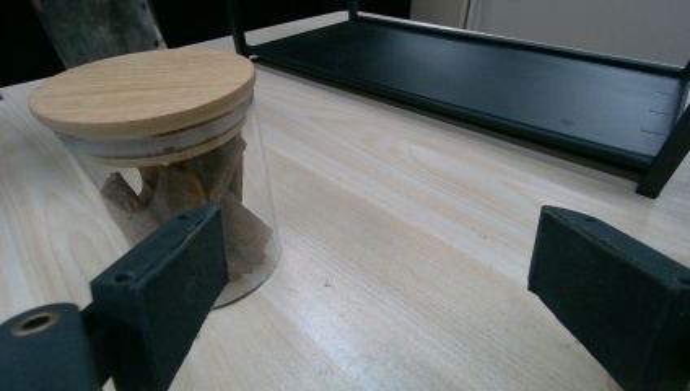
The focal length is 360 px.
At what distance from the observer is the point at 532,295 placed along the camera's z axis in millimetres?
151

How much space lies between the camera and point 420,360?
13.0cm

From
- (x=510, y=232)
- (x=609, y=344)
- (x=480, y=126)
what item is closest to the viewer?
(x=609, y=344)

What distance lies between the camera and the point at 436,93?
302 mm

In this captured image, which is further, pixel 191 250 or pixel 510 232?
pixel 510 232

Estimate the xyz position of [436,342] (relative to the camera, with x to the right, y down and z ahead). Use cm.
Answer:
(3.6, 5.7, 13.6)

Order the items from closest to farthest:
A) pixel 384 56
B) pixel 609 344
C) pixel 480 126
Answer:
pixel 609 344 → pixel 480 126 → pixel 384 56

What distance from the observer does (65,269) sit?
0.547 ft

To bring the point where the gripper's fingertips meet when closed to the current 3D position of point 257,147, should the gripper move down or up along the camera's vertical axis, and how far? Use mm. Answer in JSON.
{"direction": "up", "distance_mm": 25}

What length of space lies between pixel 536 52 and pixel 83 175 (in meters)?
0.430

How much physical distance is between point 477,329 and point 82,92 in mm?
161

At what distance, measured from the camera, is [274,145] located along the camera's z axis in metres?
0.255

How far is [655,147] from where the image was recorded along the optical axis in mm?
226

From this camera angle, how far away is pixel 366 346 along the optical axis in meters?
0.135

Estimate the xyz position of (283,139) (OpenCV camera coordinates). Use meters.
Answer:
(-0.045, -0.042, 0.262)

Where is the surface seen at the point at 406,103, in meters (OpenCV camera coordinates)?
(0.052, -0.078, 0.300)

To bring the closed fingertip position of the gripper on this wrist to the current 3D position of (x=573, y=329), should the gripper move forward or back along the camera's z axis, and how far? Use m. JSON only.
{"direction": "back", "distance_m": 0.033}

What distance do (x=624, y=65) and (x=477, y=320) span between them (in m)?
0.340

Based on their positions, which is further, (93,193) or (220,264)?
(93,193)

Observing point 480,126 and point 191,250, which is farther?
point 480,126

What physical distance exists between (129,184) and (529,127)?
23.6cm

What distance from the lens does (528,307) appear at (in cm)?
14.7

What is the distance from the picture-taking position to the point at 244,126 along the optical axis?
0.119m

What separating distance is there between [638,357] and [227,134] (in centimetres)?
11.3

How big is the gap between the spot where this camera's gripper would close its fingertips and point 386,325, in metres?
0.055

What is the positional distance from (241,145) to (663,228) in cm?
21.3

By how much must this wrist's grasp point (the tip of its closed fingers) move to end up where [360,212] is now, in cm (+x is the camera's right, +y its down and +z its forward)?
(0.0, 0.3, 8.4)
